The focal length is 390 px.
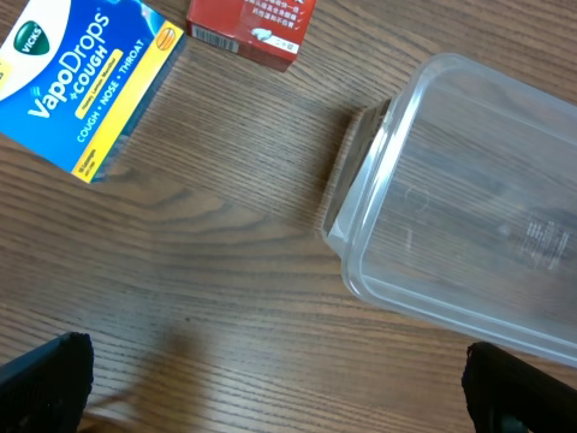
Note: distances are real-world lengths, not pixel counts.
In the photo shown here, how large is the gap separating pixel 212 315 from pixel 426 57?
0.823 feet

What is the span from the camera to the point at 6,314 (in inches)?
10.43

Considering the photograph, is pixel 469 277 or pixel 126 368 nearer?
pixel 126 368

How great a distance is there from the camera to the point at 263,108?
0.277 metres

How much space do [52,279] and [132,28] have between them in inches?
6.97

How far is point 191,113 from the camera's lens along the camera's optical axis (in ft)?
0.881

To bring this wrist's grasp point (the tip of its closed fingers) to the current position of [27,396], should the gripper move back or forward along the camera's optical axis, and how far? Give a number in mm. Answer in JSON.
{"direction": "back", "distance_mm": 27}

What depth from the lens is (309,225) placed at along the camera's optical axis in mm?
295

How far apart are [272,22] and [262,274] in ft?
0.567

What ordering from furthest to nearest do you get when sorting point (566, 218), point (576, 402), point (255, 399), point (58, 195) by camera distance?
point (566, 218)
point (255, 399)
point (58, 195)
point (576, 402)

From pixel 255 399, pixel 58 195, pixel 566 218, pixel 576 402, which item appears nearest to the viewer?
pixel 576 402

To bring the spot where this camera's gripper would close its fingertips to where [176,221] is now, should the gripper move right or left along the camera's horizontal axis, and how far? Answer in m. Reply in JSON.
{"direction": "left", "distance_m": 0.077}

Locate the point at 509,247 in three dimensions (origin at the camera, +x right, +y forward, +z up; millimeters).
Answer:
(183, 328, -26)

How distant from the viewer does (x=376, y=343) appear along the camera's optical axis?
0.320 meters

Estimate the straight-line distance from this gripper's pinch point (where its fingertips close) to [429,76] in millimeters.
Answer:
164

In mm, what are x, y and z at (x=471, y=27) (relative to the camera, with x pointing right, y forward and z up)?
(138, 296, 142)

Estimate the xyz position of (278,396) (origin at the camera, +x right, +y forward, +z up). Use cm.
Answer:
(-0.8, 31.1, -14.4)

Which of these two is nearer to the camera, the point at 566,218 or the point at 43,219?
the point at 43,219

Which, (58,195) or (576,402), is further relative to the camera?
(58,195)

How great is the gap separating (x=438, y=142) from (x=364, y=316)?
148 mm

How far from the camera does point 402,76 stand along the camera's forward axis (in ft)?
0.957

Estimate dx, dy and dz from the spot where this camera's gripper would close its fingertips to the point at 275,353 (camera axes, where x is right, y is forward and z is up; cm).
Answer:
(-0.6, 21.0, -7.3)

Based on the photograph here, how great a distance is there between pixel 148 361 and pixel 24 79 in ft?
0.675

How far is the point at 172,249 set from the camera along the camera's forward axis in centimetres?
27.9

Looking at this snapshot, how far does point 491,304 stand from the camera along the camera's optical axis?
33.3 cm

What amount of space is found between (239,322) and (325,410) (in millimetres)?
106

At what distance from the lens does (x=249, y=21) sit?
9.46 inches
